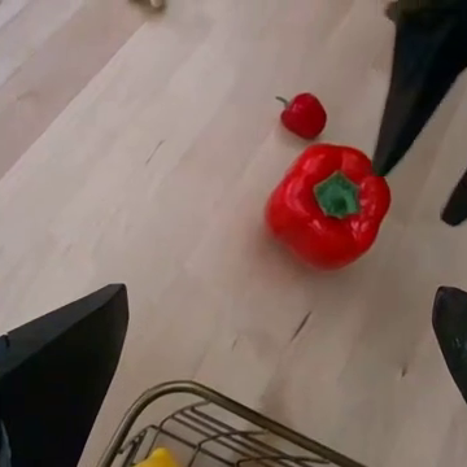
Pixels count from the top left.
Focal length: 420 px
- In the camera's view, which direction should the gripper travel to reach the red pepper @ (328, 203), left or right?
A. left
B. right
- B
- A crop window starts centred on the image; to move it farther from the red pepper @ (328, 203), should it slide left or right?
A. right
B. left
- B
